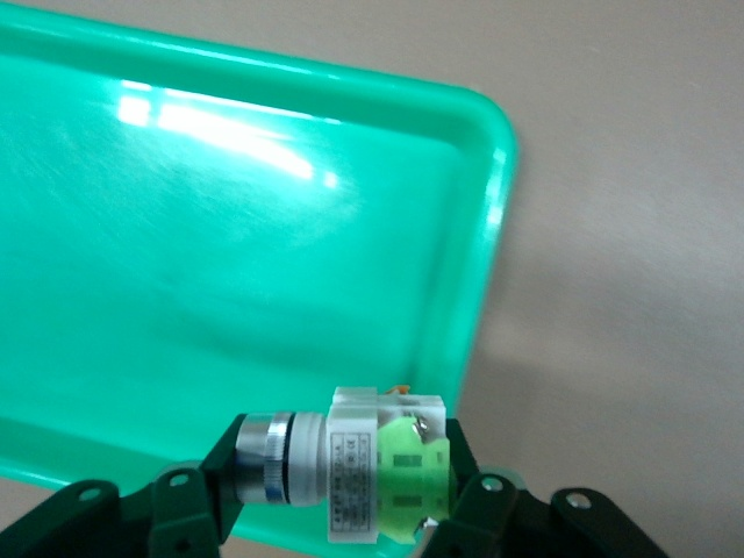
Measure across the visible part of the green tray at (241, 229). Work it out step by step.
Physical span ≈ 23.0 cm
Edges: (189, 458), (263, 52)
Span in the image = √((263 − 189)² + (458 − 52)²) = 413 px
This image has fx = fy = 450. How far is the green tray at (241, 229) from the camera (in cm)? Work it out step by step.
Depth = focal length × physical span ÷ span in the image = 450 × 23.0 ÷ 413 = 25.1 cm
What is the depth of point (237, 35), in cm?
22.6
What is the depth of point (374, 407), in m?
0.135
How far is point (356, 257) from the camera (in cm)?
24.0
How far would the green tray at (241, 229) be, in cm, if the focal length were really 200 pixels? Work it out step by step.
Depth = focal length × physical span ÷ span in the image = 200 × 23.0 ÷ 413 = 11.1 cm
